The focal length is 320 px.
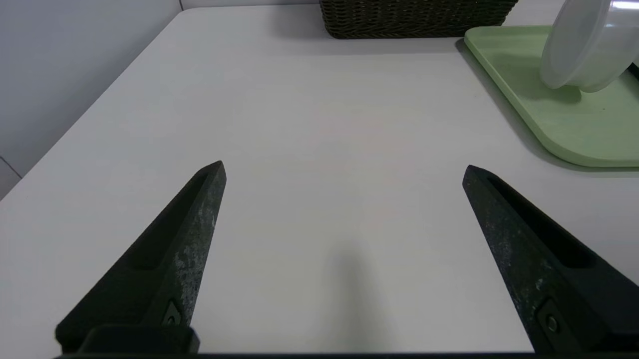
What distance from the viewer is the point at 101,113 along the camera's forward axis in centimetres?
32.2

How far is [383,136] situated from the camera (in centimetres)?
28.2

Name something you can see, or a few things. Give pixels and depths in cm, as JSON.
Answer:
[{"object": "dark basket", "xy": [414, 18], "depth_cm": 40.8}, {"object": "tray", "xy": [559, 115], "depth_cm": 29.3}]

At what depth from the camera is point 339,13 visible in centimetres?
40.6

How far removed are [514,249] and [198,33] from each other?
504 millimetres

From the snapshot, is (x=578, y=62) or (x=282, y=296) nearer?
(x=282, y=296)

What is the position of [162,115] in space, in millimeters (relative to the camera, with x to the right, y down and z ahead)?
(-154, -65, 316)

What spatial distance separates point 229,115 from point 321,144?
102 millimetres

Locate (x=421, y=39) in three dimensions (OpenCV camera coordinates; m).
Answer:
(0.137, -0.192, 0.431)

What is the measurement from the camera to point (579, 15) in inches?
11.28

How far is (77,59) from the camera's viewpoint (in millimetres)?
352

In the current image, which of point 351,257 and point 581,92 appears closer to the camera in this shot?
point 351,257

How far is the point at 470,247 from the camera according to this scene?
19.9cm

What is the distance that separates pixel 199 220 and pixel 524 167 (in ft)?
0.817

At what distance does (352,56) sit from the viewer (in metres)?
0.400

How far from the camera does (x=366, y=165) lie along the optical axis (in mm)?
255

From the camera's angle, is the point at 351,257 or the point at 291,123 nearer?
the point at 351,257

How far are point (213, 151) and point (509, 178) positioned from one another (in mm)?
237
